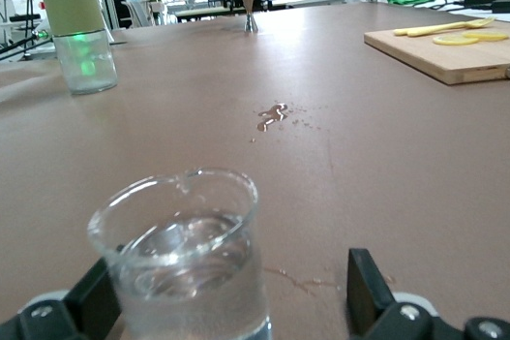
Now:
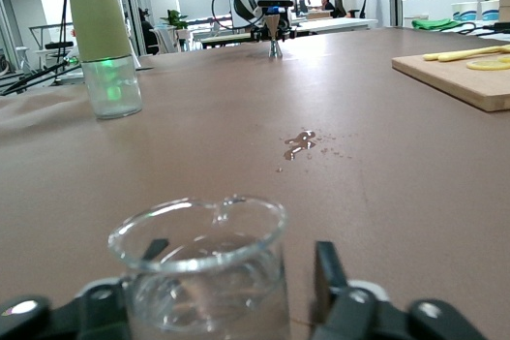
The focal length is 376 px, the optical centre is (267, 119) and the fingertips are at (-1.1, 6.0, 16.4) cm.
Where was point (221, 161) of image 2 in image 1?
[197, 133]
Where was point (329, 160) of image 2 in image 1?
[299, 130]
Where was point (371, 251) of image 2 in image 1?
[333, 210]
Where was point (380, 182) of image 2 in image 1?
[346, 150]
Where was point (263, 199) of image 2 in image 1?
[237, 167]
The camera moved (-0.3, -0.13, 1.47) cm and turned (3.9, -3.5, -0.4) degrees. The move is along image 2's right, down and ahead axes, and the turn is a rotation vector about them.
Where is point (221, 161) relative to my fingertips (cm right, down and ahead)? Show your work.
In image 1: (197, 133)
Lens distortion: small
Corrected for the turn = (197, 133) rotated by (-3.9, 3.5, 0.4) degrees = (220, 158)
Disparity in y = 158 - 161 = -3 px, too small to triangulate
Depth by eye ≈ 32.3 cm
Right of the camera = (x - centre x) × depth / focal length = (221 - 267) × 32.3 / 376 = -4.0 cm
Down from the camera = (y - centre y) × depth / focal length = (161 - 119) × 32.3 / 376 = 3.6 cm
Offset = (right, down, depth) - fingertips = (-4.0, 3.6, 32.3) - (-1.1, 6.0, 16.4) = (-2.9, -2.4, 15.9) cm
Between the fingers? no
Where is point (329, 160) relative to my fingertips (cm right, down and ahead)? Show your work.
In image 1: (299, 130)
Lens distortion: small
Corrected for the turn = (299, 130) rotated by (-3.9, 3.5, 0.4) degrees = (322, 156)
Disparity in x = 322 - 329 = -7 px, too small to triangulate
Depth by eye ≈ 29.5 cm
Right of the camera = (x - centre x) × depth / focal length = (329 - 267) × 29.5 / 376 = 4.9 cm
Down from the camera = (y - centre y) × depth / focal length = (160 - 119) × 29.5 / 376 = 3.2 cm
Offset = (right, down, depth) - fingertips = (4.9, 3.2, 29.5) - (-1.1, 6.0, 16.4) = (6.0, -2.8, 13.1) cm
Between the fingers? no
